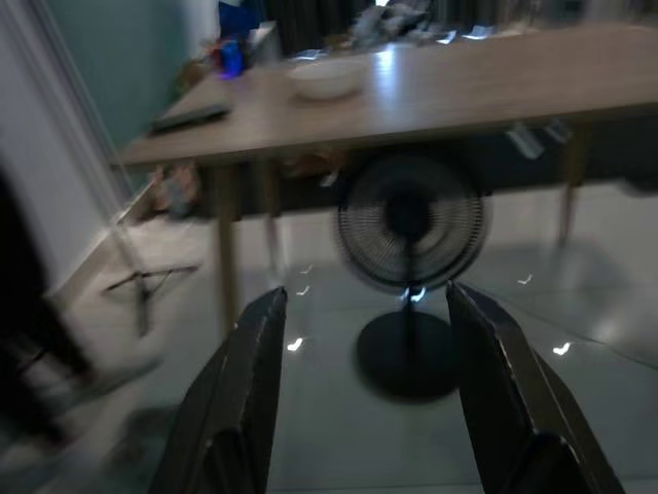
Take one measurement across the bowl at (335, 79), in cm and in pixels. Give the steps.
True size ≈ 14.6 cm
Opposite edges: (290, 79), (363, 79)
Size in the image = 363 - 290 = 73 px
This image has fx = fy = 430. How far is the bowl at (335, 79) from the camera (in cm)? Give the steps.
Depth = focal length * true size / size in the image = 430 * 14.6 / 73 = 86.0 cm
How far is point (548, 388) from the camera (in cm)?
7.0
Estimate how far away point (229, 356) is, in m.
0.080
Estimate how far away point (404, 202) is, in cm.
91.7
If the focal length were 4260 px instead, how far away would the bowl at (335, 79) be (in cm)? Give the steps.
Depth = focal length * true size / size in the image = 4260 * 14.6 / 73 = 852.0 cm
